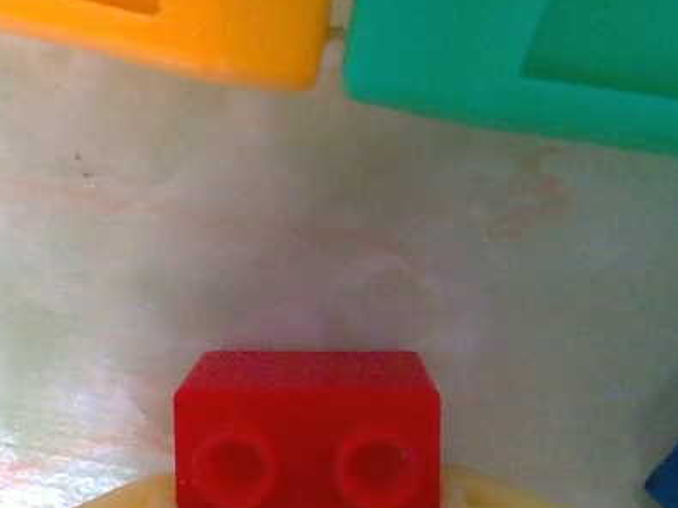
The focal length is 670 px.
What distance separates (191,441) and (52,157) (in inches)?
1.91

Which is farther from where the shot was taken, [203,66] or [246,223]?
[246,223]

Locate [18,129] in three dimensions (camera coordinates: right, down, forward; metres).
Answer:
(-0.047, -0.018, 0.095)

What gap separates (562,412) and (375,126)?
5.0 cm

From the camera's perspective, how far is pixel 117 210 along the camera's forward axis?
96 mm

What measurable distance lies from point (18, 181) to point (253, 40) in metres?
0.053

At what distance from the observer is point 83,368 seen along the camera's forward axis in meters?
0.099

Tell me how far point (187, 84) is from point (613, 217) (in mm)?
64

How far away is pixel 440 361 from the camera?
9.9 cm

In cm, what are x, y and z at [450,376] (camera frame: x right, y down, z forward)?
(1.6, 1.8, 9.9)

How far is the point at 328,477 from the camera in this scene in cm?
7.4

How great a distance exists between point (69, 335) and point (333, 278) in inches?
1.60

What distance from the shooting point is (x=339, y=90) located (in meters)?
0.095

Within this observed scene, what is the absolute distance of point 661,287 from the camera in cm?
9.8

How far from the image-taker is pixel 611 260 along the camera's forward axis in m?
0.098

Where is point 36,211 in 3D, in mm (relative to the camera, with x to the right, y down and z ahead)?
(-45, -6, 96)

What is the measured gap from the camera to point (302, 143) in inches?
3.76

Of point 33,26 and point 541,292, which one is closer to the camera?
point 33,26

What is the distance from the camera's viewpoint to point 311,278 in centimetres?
9.8

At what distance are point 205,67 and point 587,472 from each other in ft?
0.260

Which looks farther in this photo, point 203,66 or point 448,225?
point 448,225
